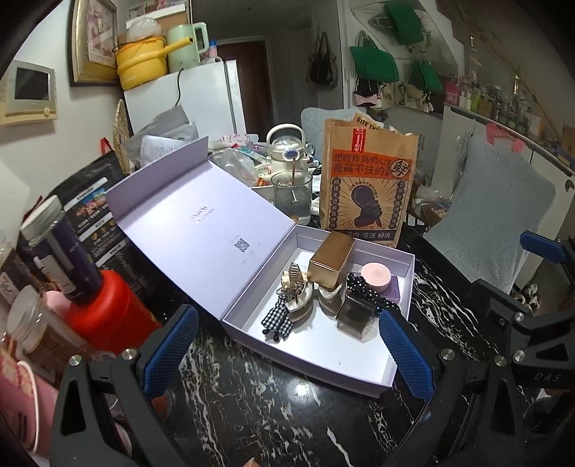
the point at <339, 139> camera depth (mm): 289
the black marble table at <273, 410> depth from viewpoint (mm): 219
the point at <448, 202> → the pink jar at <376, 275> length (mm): 1591
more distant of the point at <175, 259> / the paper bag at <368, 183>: paper bag at <368, 183>
